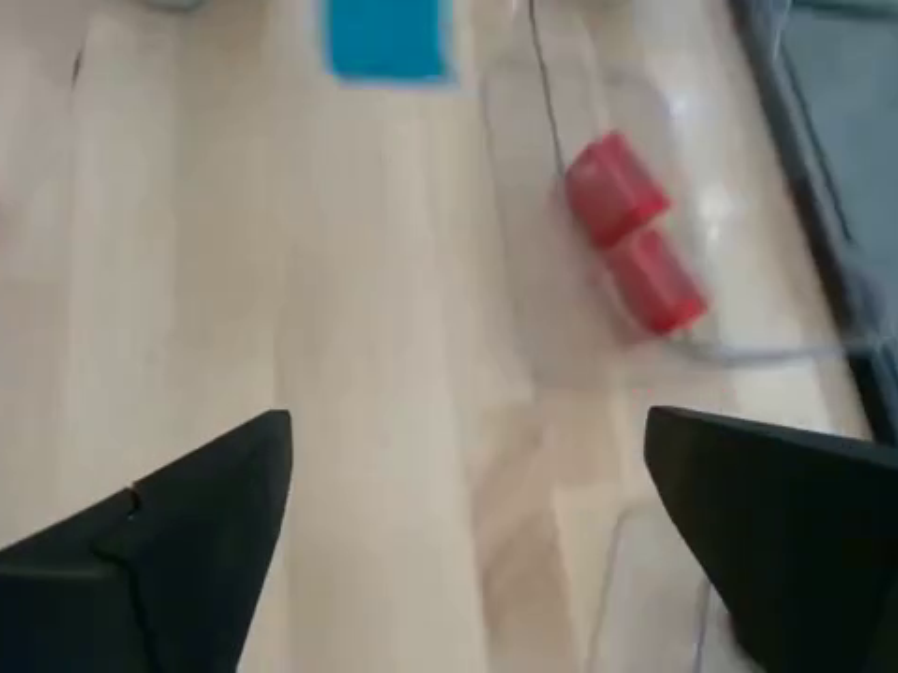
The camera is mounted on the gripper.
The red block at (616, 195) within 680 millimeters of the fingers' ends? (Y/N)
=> Y
